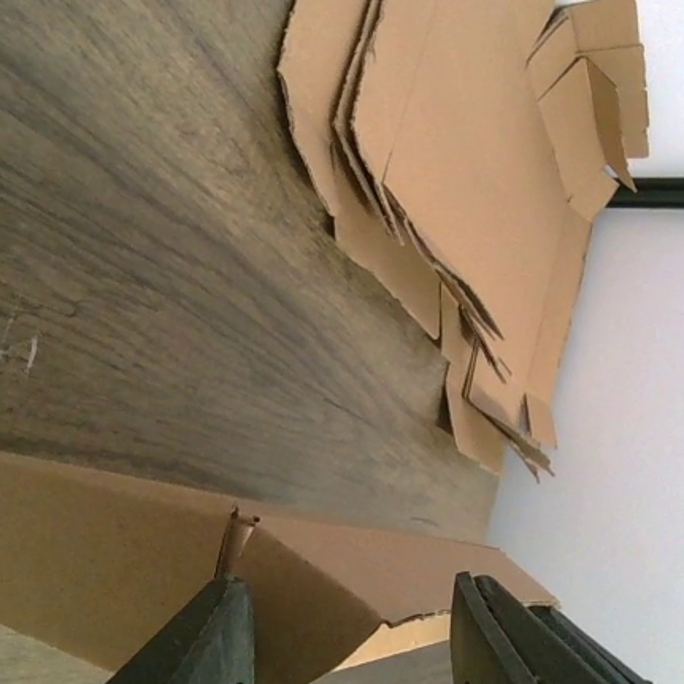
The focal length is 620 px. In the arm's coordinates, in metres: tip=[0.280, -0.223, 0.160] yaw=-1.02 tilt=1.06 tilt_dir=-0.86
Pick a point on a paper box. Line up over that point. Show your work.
Paper box: pixel (76, 556)
Spot straight below the gripper: (353, 612)
Gap right in the picture ≈ -0.010 m
Gap up in the picture ≈ -0.001 m
Picture right, in the arm's axes = (cos(yaw), sin(yaw)) = (cos(-1.02), sin(-1.02)) = (0.523, -0.852)
Picture up, in the arm's axes = (-sin(yaw), cos(yaw)) = (0.852, 0.523)
Move = gap right × picture right + gap up × picture up = -0.010 × (0.523, -0.852) + (-0.001) × (0.852, 0.523) = (-0.006, 0.008) m
Goal = tip + move = (0.280, -0.223) + (-0.006, 0.008) = (0.274, -0.215) m
Length of the move = √((-0.006)² + 0.008²) = 0.010 m
Lined up already (within 0.02 m)? 0.010 < 0.02, so yes
